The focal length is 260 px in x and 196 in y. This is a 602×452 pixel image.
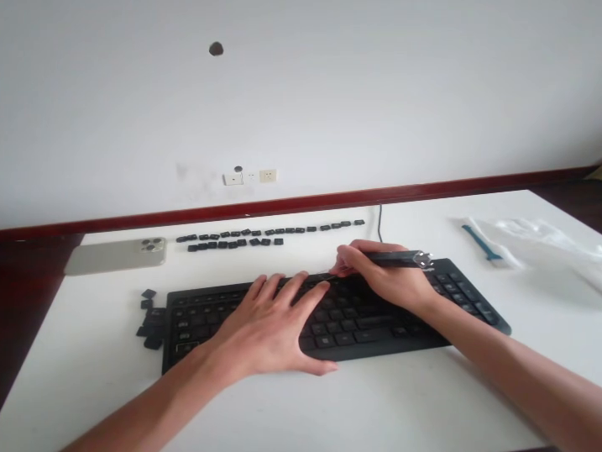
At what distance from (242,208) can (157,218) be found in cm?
48.8

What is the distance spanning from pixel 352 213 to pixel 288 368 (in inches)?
14.38

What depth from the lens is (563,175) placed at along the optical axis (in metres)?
2.00

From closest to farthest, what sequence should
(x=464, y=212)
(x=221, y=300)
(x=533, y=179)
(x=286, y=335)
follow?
(x=286, y=335) < (x=221, y=300) < (x=464, y=212) < (x=533, y=179)

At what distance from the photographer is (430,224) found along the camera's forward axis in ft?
1.70

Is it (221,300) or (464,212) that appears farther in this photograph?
(464,212)

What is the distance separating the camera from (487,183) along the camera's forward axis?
191.6 cm

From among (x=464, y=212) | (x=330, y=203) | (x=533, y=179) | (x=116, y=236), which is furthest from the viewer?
(x=533, y=179)

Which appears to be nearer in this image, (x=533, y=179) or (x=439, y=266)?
(x=439, y=266)

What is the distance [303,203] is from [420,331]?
1034 mm

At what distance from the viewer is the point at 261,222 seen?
0.48 metres

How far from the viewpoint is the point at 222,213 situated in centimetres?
127.0

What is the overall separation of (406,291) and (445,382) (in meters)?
0.15

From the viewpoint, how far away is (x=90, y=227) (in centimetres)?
132.2

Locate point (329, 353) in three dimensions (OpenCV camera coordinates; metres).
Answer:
(0.034, 0.198, 0.300)

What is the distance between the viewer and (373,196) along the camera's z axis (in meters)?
1.51

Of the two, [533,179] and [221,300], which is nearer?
[221,300]

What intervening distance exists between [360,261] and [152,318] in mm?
289

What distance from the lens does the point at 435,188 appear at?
5.698 feet

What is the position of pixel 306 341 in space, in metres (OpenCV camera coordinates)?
(0.007, 0.185, 0.306)

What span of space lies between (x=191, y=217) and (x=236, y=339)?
46.69 inches

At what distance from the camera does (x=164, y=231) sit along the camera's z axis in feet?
1.47

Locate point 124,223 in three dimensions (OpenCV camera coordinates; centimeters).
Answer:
(-100.7, -2.5, 135.0)
